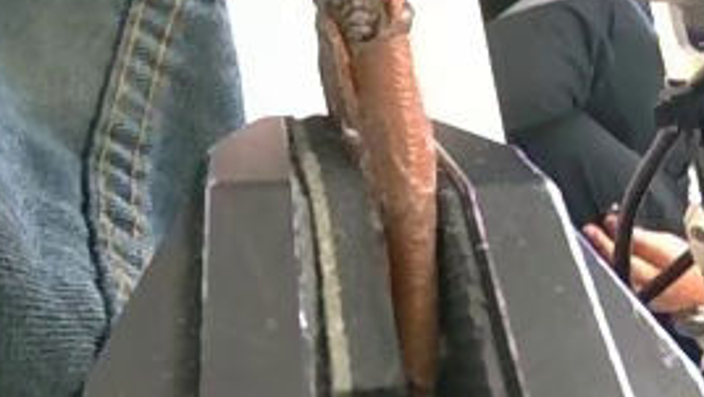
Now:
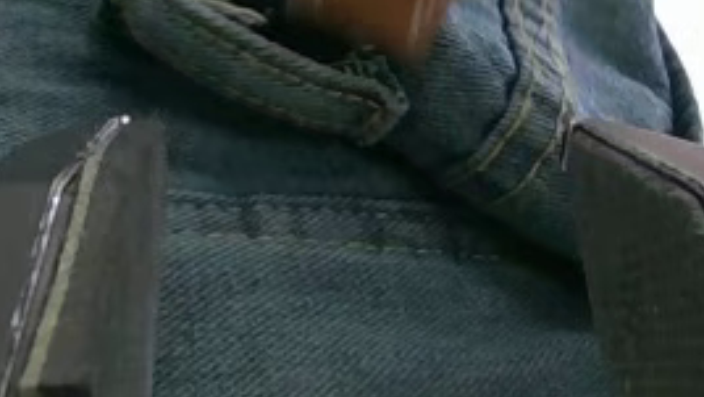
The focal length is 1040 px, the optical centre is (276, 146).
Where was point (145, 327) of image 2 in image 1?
on the gripper
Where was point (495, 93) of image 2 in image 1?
[83, 358]
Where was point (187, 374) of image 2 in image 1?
out of view
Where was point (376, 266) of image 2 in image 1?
out of view
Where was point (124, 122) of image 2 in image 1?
on the gripper
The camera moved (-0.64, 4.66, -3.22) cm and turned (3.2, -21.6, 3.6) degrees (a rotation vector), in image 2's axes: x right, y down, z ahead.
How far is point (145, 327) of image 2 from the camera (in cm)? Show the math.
Same point in image 1: it moves with the camera, so can't triangulate
Estimated depth ≈ 8.1 cm
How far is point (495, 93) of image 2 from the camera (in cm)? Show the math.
Same point in image 1: (83, 358)
Lens distortion: small
Corrected for the turn = (83, 358) rotated by (-3.2, 21.6, -3.6) degrees = (496, 420)
Disparity in y = 420 − 93 = 327 px
Pixels from centre = 420 − 146 = 274 px
Depth = (focal length × move down − pixels from centre × move ahead) ÷ disparity = (1040 × 4.66 − 274 × (-3.22)) ÷ 327 = (4846.4 − (-882.28)) ÷ 327 = 5728.68 ÷ 327 = 17.5 cm
